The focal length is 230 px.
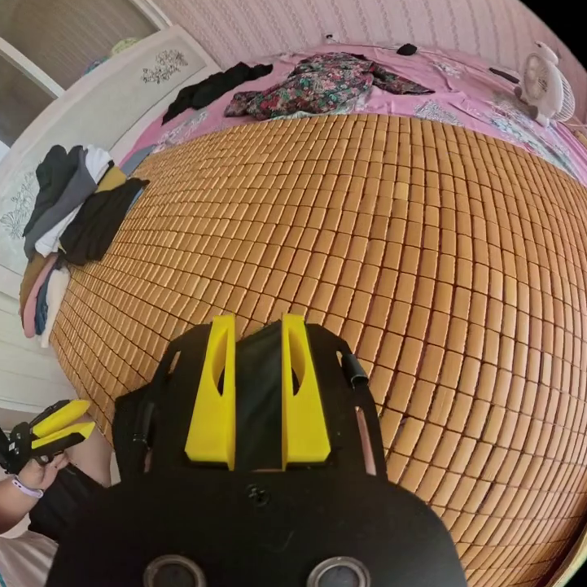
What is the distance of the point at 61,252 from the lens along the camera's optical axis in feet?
1.736

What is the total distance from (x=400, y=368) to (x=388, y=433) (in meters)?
0.078

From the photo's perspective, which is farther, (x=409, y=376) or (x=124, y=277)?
(x=124, y=277)

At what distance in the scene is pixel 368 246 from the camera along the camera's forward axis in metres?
0.339

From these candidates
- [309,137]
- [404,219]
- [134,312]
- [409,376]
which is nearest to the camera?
[409,376]

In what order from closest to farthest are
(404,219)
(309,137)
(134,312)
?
1. (404,219)
2. (134,312)
3. (309,137)

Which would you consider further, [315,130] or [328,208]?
[315,130]

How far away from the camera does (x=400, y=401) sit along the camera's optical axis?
23.6 cm

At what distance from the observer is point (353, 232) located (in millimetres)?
356

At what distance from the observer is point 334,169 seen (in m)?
0.423

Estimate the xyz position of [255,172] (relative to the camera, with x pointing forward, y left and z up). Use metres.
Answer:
(0.492, 0.081, 0.285)

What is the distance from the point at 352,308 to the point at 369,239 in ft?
0.380

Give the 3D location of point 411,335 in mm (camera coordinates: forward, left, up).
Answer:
(266, -149, -49)

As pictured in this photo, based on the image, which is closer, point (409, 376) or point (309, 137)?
point (409, 376)

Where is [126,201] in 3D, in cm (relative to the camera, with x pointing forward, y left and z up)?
(60.9, 54.9, 33.2)

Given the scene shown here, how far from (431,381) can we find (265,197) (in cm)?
42.1

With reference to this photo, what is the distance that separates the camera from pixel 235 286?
1.211 ft

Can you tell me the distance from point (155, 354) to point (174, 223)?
0.322m

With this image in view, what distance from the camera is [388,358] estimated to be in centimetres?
26.3

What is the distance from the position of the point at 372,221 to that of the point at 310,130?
0.350m

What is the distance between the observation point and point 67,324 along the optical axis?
509 mm

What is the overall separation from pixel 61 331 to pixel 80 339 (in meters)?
0.205

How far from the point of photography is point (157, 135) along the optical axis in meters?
0.959
